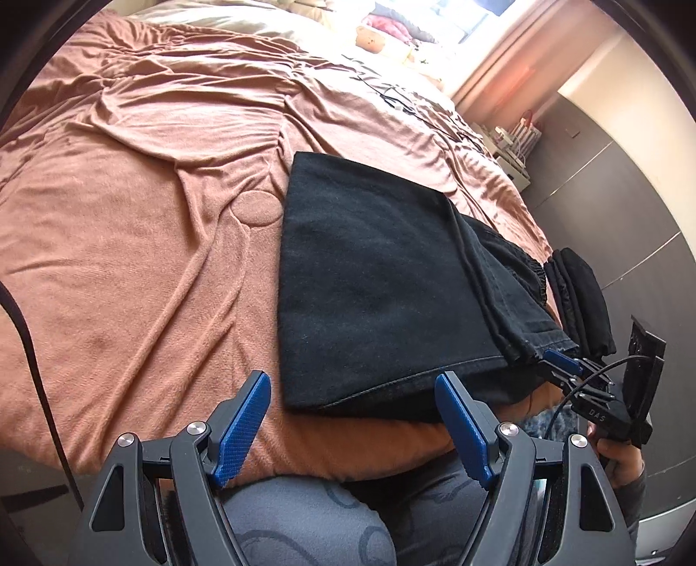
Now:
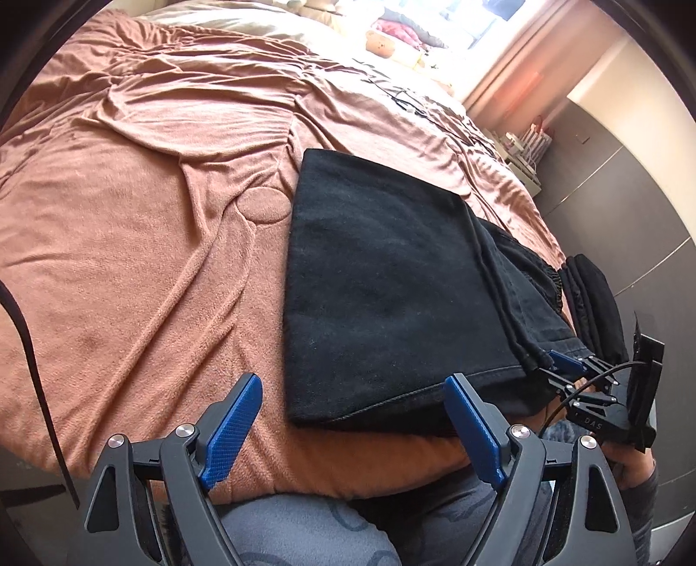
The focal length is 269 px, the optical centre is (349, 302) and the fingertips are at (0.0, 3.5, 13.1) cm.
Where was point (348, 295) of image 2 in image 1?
[337, 293]
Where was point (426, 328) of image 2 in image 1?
[410, 322]
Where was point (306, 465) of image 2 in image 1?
[302, 449]
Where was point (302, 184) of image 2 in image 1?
[292, 187]
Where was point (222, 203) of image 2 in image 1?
[217, 208]
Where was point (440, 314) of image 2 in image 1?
[424, 309]
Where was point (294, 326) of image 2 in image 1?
[287, 324]
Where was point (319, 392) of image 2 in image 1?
[311, 382]
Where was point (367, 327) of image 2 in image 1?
[355, 323]
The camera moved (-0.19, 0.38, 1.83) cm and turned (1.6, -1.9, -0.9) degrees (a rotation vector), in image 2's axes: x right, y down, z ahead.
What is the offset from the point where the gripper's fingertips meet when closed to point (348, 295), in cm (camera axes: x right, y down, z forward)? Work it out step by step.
Same point in image 1: (337, 293)
Lens distortion: small
Without the rotation = (337, 293) rotated by (-1.6, 1.9, 0.9) degrees = (346, 300)
Disparity in y = 300 - 295 = 5 px, too small to triangulate
Depth by eye ~ 20.5 cm
Right of the camera = (x - centre x) * depth / focal length = (348 - 349) * 20.5 / 269 = -0.1 cm
Down from the camera = (y - centre y) * depth / focal length = (295 - 302) * 20.5 / 269 = -0.5 cm
From the fingertips = (right, down, depth) - fingertips = (-0.1, -0.5, 20.5) - (0.0, 3.5, 13.1) = (-0.1, -4.0, 7.4) cm
If I closed now, would that point be between the fingertips? no
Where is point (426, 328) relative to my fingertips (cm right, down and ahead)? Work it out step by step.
Same point in image 1: (410, 322)
Lens distortion: small
Without the rotation = (410, 322) rotated by (-1.6, 1.9, 0.9) degrees = (419, 331)
Disparity in x = 419 - 426 = -7 px, too small to triangulate
Depth by eye ~ 21.4 cm
Right of the camera ~ 6.3 cm
Down from the camera ~ 2.2 cm
From the fingertips = (right, down, depth) - fingertips = (6.3, 2.2, 21.4) - (0.0, 3.5, 13.1) = (6.3, -1.3, 8.3) cm
If I closed now, would that point be between the fingertips? no
